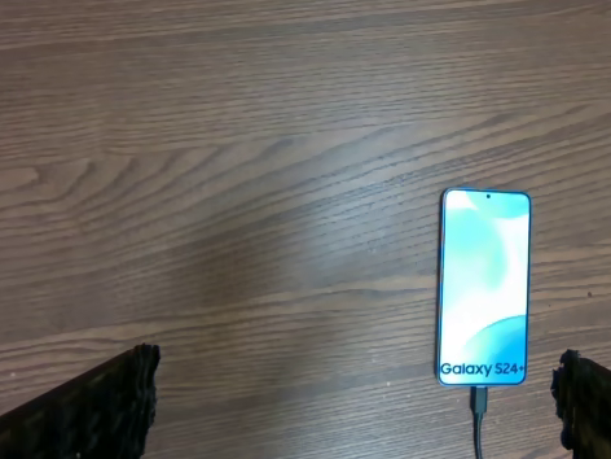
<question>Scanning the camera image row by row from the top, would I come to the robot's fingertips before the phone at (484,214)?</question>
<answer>no</answer>
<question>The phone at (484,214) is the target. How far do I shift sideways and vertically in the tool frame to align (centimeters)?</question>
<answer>9.8 right / 6.9 down</answer>
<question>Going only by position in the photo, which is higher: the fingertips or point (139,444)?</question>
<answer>the fingertips</answer>
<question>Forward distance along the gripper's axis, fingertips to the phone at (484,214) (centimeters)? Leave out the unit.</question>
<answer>23.9</answer>
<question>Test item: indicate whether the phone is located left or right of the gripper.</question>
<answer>right</answer>
